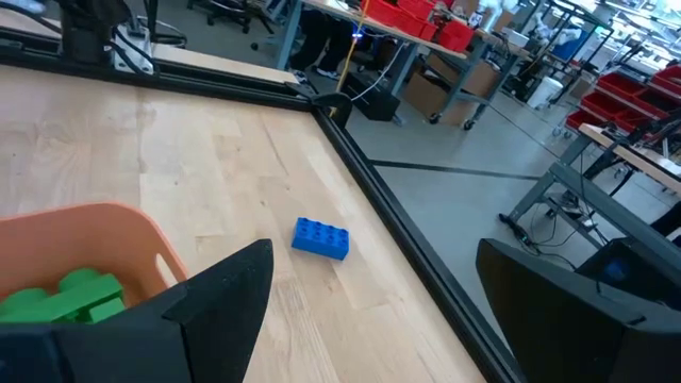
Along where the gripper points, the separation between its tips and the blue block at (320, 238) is 10 inches.
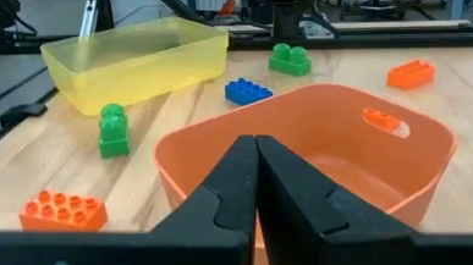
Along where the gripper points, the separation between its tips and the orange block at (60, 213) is 7 inches.
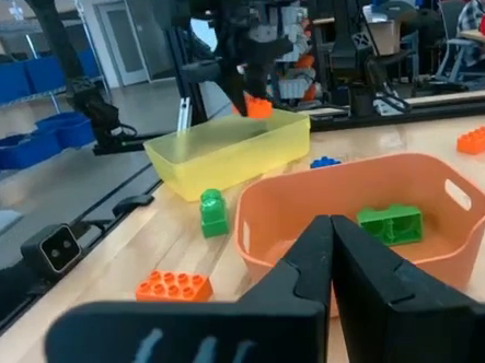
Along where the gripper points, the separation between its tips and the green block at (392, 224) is 8 inches.
